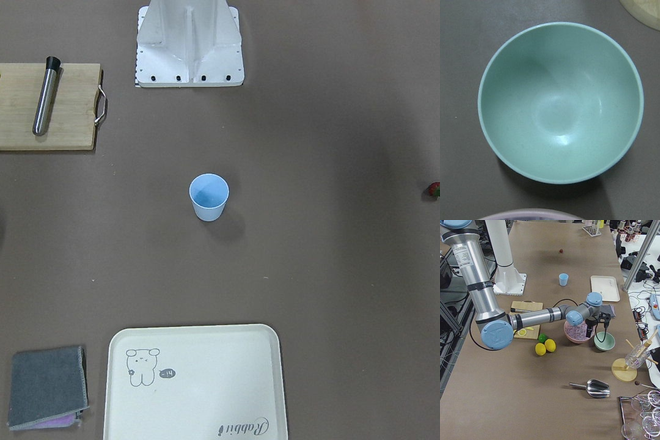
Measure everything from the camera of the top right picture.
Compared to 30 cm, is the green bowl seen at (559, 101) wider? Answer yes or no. no
